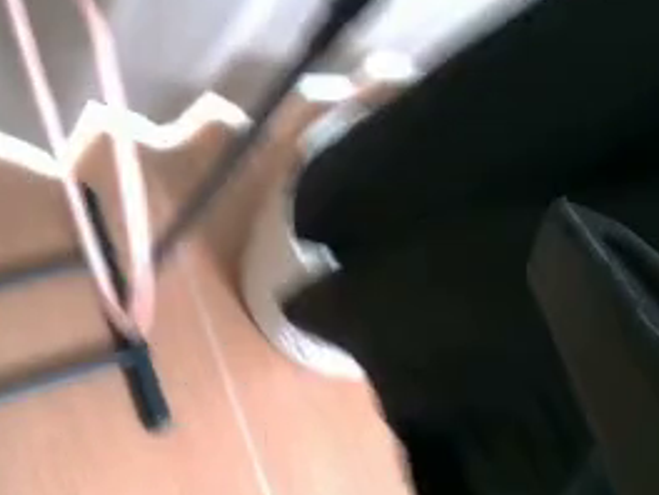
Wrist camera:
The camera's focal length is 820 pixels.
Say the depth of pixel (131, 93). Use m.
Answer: 1.14
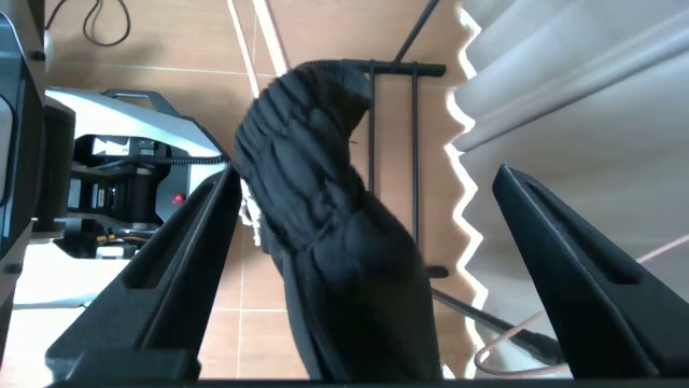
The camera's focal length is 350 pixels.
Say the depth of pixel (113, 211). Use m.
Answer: 0.92
